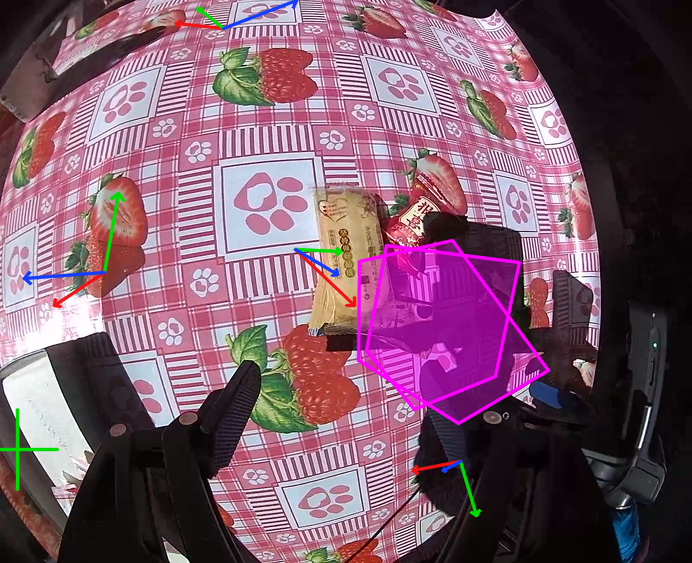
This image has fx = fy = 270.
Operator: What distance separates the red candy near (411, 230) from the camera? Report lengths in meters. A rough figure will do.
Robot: Looks like 0.19 m.
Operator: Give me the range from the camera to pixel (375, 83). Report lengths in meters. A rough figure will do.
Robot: 0.20 m, roughly.
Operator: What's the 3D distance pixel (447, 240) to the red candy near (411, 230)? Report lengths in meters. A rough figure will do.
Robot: Just about 0.06 m.
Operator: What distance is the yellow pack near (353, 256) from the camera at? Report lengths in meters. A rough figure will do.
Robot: About 0.17 m.
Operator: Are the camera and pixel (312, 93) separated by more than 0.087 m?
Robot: Yes
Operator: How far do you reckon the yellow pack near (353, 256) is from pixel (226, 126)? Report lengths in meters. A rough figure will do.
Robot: Approximately 0.14 m.
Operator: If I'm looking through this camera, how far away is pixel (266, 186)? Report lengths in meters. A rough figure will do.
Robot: 0.18 m from the camera.
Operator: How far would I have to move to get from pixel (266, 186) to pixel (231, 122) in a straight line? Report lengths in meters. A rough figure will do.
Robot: They're about 0.07 m apart.
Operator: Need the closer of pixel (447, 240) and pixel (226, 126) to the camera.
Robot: Pixel (226, 126) sits closer.
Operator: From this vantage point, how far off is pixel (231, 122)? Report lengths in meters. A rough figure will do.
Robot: It's about 0.17 m away.
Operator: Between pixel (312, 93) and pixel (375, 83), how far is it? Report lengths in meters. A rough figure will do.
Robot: Roughly 0.07 m in a straight line.
